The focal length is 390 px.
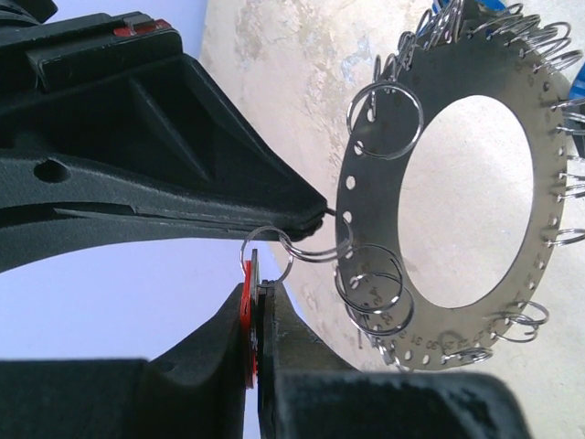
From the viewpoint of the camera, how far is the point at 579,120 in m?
0.26

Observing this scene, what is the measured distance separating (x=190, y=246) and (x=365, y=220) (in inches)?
27.03

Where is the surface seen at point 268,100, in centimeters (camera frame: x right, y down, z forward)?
(-3.8, -18.7, 61.7)

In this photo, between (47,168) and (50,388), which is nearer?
(50,388)

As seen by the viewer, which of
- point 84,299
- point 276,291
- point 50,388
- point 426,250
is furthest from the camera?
point 84,299

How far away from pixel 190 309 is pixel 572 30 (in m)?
0.66

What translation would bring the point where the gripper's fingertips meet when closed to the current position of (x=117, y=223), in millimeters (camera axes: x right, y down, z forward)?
(-46, -24, -21)

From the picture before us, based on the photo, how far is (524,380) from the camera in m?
0.38

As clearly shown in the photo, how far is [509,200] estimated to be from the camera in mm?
338

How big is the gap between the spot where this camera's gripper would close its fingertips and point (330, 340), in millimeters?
577

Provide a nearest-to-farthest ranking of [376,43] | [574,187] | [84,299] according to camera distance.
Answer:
[574,187] < [376,43] < [84,299]

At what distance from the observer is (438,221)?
1.344 ft

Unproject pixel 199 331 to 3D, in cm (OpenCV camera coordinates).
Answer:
(-2.2, 2.7, 9.4)

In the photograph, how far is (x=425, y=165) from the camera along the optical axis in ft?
1.32

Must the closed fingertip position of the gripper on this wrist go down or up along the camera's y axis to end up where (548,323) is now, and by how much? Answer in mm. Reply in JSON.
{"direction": "down", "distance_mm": 64}

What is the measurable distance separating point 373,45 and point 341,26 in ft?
0.18

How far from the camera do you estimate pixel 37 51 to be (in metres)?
0.12

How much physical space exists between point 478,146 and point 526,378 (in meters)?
0.23

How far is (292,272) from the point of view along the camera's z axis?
28.84 inches

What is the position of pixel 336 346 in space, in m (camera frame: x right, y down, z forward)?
(0.076, 0.218, 0.675)

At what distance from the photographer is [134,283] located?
713mm

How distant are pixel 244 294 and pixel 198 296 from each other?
650 mm

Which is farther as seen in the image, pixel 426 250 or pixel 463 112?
pixel 426 250

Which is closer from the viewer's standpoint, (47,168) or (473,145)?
(47,168)

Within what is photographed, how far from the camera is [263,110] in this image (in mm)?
637

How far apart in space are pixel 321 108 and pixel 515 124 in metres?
0.25

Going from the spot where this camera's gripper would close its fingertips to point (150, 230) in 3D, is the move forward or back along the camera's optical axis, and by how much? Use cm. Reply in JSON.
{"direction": "back", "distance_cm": 1.9}
